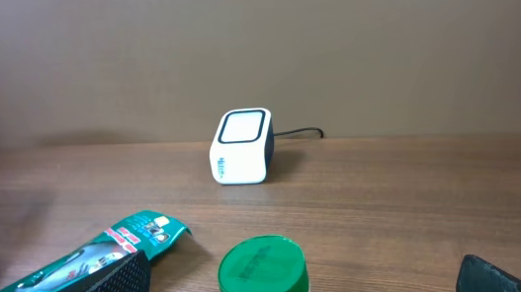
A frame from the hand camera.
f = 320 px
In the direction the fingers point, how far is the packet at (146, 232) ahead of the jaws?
22.4 centimetres or so.

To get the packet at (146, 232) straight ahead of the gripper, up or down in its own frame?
For pointing at the packet at (146, 232), the required vertical shift in the gripper's frame is down.

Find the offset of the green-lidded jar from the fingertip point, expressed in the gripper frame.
That's 2.9 centimetres to the left, 10.3 centimetres down and 9.7 centimetres forward.

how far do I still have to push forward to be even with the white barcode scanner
I'd say 38.1 centimetres.

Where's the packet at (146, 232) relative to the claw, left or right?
Pretty sure it's left.

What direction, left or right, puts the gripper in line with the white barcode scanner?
Easy: left.

